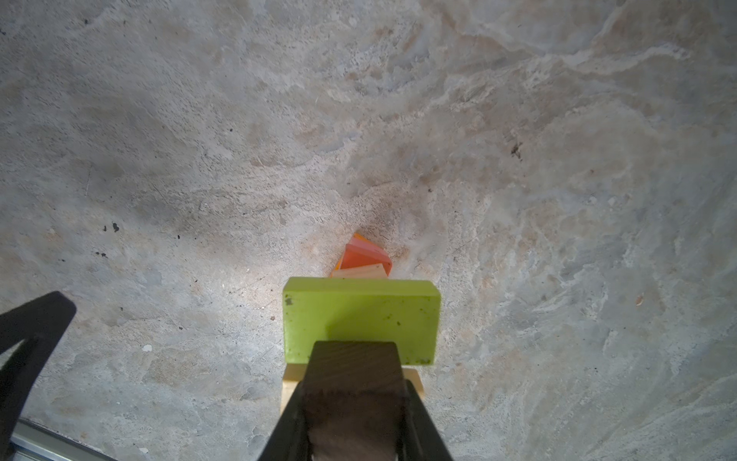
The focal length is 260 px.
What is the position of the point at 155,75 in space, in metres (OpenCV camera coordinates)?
(-0.142, -0.115, 0.184)

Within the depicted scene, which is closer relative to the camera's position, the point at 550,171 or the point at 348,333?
the point at 348,333

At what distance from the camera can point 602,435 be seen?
26.7 cm

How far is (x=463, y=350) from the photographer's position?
0.240 metres

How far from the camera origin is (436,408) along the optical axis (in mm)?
255

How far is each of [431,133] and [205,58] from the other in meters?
0.169

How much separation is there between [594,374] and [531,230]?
0.157 metres

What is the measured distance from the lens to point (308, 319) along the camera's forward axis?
98 mm

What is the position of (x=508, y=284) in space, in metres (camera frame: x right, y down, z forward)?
(0.134, 0.030, 0.226)

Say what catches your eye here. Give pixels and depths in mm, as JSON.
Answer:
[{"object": "lime block", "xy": [361, 315], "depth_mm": 98}, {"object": "dark brown block", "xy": [353, 367], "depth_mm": 85}]

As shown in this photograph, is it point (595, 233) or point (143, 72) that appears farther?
point (595, 233)

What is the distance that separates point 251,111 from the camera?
19.1cm

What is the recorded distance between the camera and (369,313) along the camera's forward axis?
9.8 centimetres

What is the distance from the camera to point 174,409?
0.249 meters

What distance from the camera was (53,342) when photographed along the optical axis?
0.115m

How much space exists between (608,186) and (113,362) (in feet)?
1.479

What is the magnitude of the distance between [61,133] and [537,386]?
17.69 inches

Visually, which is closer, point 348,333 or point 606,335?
point 348,333
